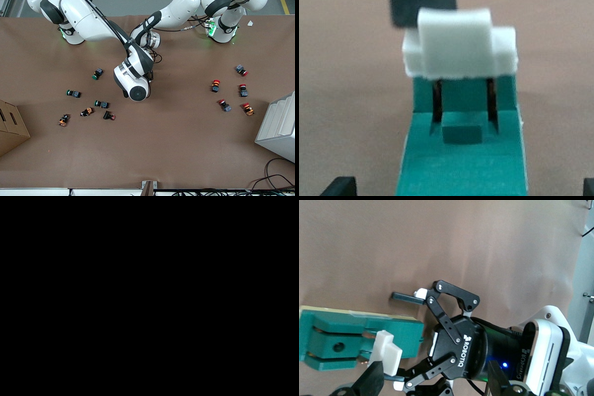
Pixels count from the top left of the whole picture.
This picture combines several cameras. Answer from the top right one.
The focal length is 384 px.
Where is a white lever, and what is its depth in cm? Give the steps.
Pixel: (458, 43)
Opposite edges: (403, 44), (516, 44)
Apparent span = 516 - 403 = 113 px
Actual span ≈ 4.2 cm
Distance = focal length × actual span / apparent span = 384 × 4.2 / 113 = 14.3 cm
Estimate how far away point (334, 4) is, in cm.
31.1
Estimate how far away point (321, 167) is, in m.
0.169
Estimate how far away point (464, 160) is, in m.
0.131
